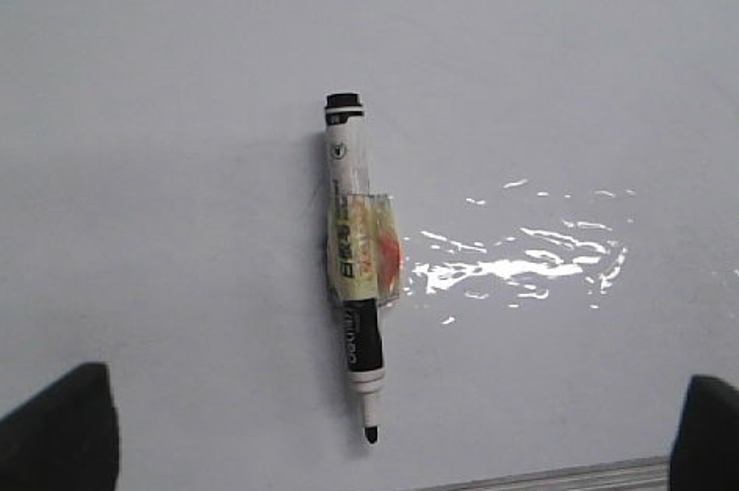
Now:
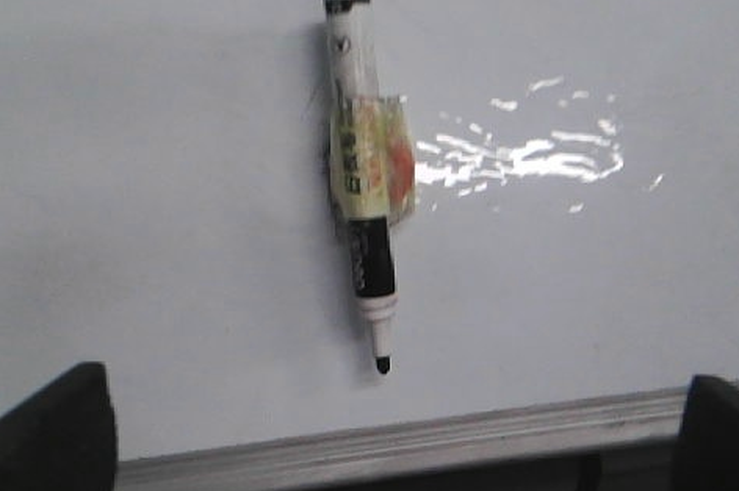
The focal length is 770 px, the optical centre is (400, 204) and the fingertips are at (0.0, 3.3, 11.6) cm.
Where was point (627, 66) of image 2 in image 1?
[582, 171]
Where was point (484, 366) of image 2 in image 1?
[463, 438]
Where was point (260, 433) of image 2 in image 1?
out of view
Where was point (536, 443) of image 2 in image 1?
out of view
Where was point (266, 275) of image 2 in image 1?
[270, 354]
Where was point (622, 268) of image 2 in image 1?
[584, 348]
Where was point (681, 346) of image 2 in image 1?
[637, 420]
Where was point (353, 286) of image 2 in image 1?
[346, 362]
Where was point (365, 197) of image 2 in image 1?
[357, 280]
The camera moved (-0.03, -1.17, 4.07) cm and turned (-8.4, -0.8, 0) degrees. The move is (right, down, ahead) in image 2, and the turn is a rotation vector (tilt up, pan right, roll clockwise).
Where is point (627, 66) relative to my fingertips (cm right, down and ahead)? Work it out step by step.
Match in image 1: (582, 171)
Lens distortion: small
With the camera's turn undone = (582, 171) rotated by (8.4, 0.8, 0) degrees = (597, 56)
Shift in x = 597 − 627 = -30 px
Pixels from centre = 597 − 400 = 197 px
Depth = (focal length × move right − pixels from centre × move ahead) / shift = (770 × (-0.03) − 197 × 4.07) / (-30) = (-23.1 − 801.79) / (-30) = -824.89 / (-30) = 27.5 cm
Right of the camera = (x − centre x) × depth / focal length = (627 − 400) × 27.5 / 770 = 8.1 cm
Down from the camera = (y − centre y) × depth / focal length = (66 − 204) × 27.5 / 770 = -4.9 cm
Offset = (right, down, depth) − fingertips = (8.1, -4.9, 27.5) − (0.0, 3.3, 11.6) = (8.1, -8.2, 15.9) cm
Between the fingers? no
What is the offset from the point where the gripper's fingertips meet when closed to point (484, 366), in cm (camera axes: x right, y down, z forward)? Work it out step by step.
Match in image 1: (463, 438)
Lens distortion: small
With the camera's turn undone = (463, 438) rotated by (8.4, 0.8, 0) degrees = (472, 319)
Shift in y = 319 − 366 = -47 px
Pixels from centre = 319 − 204 = 115 px
Depth = (focal length × move down − pixels from centre × move ahead) / shift = (770 × (-1.17) − 115 × 4.07) / (-47) = (-900.9 − 468.05) / (-47) = -1368.95 / (-47) = 29.1 cm
Right of the camera = (x − centre x) × depth / focal length = (484 − 400) × 29.1 / 770 = 3.2 cm
Down from the camera = (y − centre y) × depth / focal length = (366 − 204) × 29.1 / 770 = 6.1 cm
Offset = (right, down, depth) − fingertips = (3.2, 6.1, 29.1) − (0.0, 3.3, 11.6) = (3.2, 2.8, 17.5) cm
Between the fingers? no
